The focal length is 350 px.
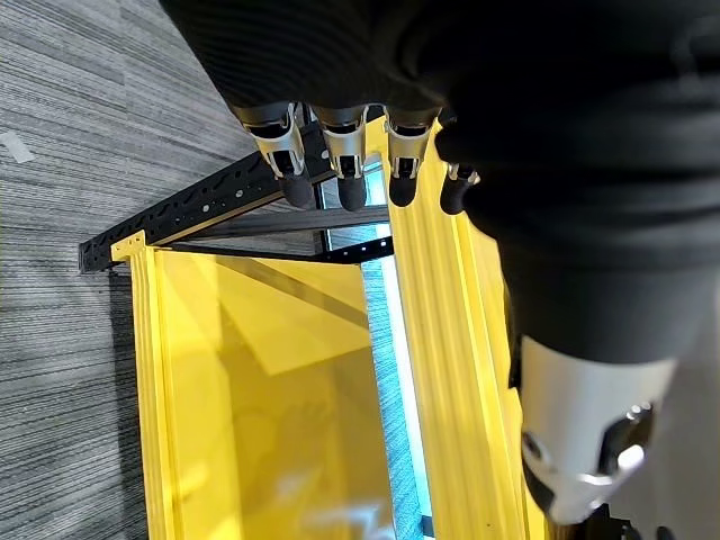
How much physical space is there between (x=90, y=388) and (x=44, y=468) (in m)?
0.105

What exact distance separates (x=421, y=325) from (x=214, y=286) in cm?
33.5

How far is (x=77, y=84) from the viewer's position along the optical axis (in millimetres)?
505

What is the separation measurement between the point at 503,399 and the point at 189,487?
37.3cm

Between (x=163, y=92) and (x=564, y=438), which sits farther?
(x=163, y=92)

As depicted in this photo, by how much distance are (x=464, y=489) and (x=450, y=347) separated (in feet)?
0.271

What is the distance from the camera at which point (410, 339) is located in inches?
8.93

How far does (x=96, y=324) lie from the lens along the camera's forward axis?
0.506m

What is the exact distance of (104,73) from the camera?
20.95 inches

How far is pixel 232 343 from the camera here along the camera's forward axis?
47.1 centimetres

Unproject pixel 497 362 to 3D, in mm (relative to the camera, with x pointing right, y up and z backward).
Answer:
(92, -52, -248)

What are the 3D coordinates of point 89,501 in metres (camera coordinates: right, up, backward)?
(-0.377, -0.288, -0.475)

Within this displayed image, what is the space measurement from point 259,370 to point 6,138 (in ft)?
1.437

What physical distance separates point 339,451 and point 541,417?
618mm

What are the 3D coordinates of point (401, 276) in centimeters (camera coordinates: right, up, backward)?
(2.3, 0.9, -23.3)

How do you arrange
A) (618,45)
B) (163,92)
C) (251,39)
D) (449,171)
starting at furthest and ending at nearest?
(163,92) > (449,171) > (251,39) > (618,45)

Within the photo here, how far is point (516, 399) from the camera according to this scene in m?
0.262

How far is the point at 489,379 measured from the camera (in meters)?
0.213

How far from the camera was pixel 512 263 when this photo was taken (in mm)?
61

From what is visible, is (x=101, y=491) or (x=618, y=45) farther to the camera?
(x=101, y=491)

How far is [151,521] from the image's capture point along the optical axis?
391 millimetres

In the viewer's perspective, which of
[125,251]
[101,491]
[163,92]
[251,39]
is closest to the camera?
[251,39]

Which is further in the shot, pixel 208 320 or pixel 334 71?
pixel 208 320
